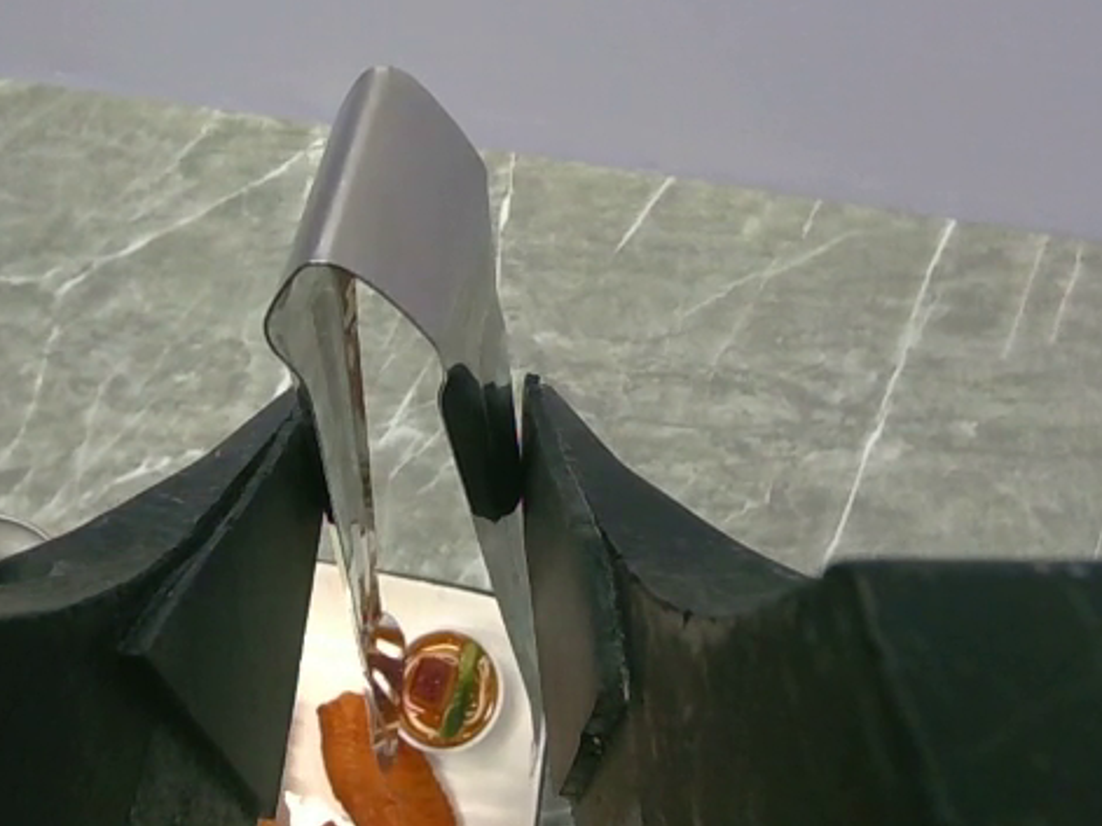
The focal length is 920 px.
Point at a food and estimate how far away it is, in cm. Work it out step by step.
Pixel: (401, 810)
Opposite edges: (344, 806), (423, 755)
Size in the image = sqrt((423 - 344)^2 + (806 - 755)^2) = 94 px
Real size ≈ 3.1 cm
Depth = focal length * real size / size in the image = 920 * 3.1 / 94 = 30.3 cm
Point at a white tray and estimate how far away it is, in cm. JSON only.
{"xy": [490, 778], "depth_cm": 31.4}
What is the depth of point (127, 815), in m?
0.069
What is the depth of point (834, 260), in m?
0.477
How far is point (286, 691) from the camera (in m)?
0.115
